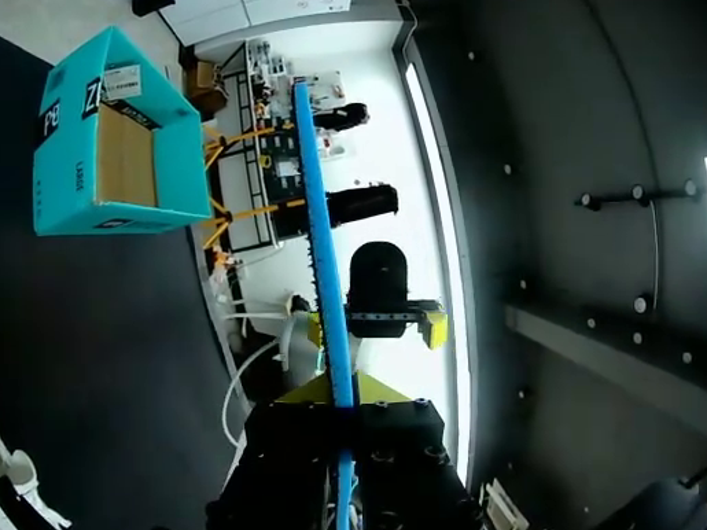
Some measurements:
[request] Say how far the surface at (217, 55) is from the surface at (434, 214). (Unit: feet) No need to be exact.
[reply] ~11 ft
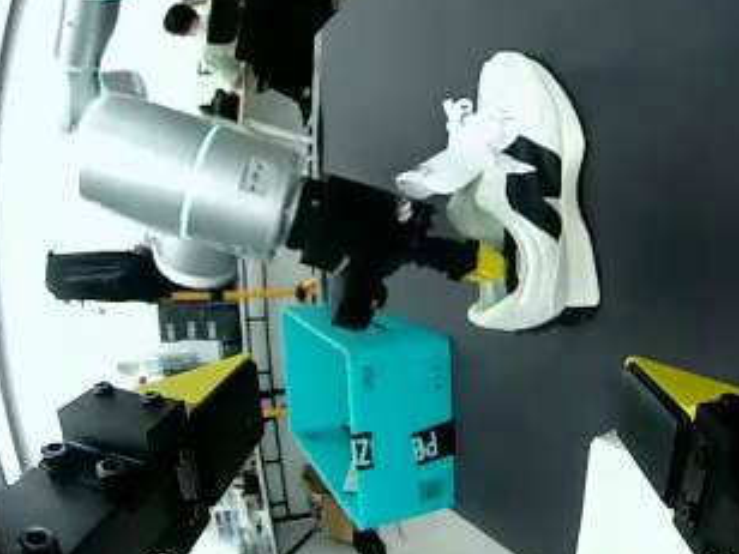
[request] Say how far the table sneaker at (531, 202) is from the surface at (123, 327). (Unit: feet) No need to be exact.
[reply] ~11 ft
